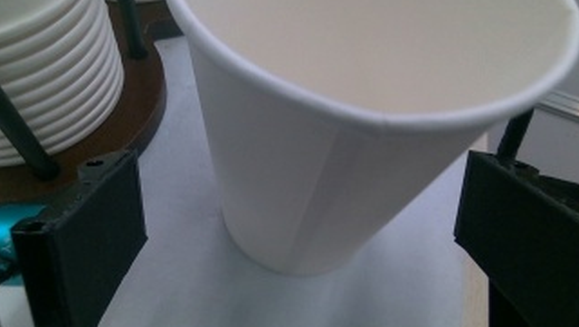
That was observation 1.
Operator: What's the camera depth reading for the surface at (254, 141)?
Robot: Looks like 64 millimetres.
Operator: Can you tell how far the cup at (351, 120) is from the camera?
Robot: Looks like 50 millimetres.
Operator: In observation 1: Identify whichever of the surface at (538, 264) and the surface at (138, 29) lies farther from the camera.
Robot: the surface at (138, 29)
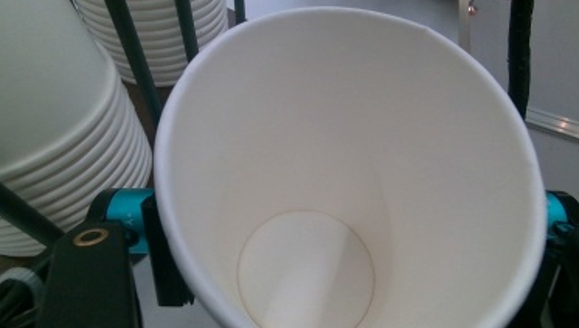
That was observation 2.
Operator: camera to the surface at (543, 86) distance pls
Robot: It's about 1253 millimetres away.
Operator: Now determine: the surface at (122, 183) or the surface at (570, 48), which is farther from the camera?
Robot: I'd go with the surface at (570, 48).
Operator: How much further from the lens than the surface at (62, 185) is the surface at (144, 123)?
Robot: 56 millimetres, approximately.
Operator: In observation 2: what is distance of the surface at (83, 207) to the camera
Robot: The depth is 117 millimetres.
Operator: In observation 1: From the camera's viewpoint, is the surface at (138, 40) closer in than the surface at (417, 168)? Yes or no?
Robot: No
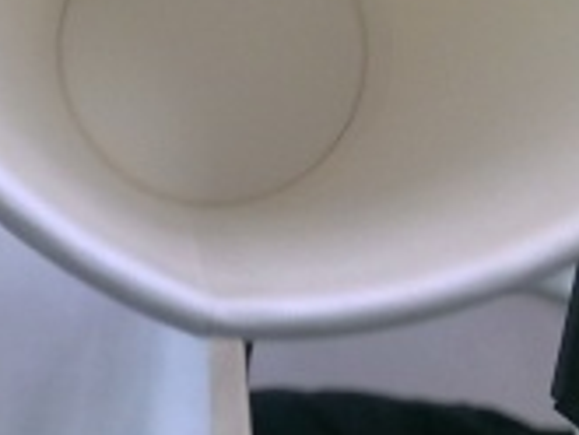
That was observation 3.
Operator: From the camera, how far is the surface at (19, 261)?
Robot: Approximately 238 millimetres.
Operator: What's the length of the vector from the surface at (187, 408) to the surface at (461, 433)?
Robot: I'd say 207 millimetres.
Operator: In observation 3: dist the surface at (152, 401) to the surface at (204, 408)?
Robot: About 16 millimetres, straight-line.
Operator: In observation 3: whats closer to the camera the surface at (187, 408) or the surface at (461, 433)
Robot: The surface at (187, 408) sits closer.
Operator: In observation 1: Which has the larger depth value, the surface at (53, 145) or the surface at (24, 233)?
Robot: That's the surface at (53, 145).
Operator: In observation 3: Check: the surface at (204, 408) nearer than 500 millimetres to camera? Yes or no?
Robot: Yes
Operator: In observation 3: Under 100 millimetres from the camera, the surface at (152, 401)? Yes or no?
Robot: No
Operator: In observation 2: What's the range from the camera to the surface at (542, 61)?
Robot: The surface at (542, 61) sits about 1345 millimetres away.
